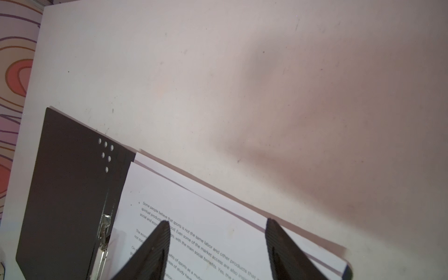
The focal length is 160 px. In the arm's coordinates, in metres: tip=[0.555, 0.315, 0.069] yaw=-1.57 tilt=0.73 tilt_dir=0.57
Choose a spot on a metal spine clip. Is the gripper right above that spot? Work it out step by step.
Metal spine clip: at (104, 232)
Spot straight below the gripper: (238, 207)
Error right in the image ≈ -0.188 m
Error up in the image ≈ -0.052 m
Image right, in the arm's axes = (cos(yaw), sin(yaw)) = (cos(-1.57), sin(-1.57)) = (0.001, -1.000)
Image up, in the arm's axes = (-sin(yaw), cos(yaw)) = (1.000, 0.001)
Move = error right · image right + error up · image up = -0.188 · (0.001, -1.000) + (-0.052) · (1.000, 0.001) = (-0.052, 0.188) m
New position = tip + move = (0.555, 0.315) + (-0.052, 0.188) = (0.503, 0.503) m
Length of the move = √((-0.052)² + 0.188²) = 0.195 m
Lined up (within 0.02 m)? 0.195 ≥ 0.02, so no
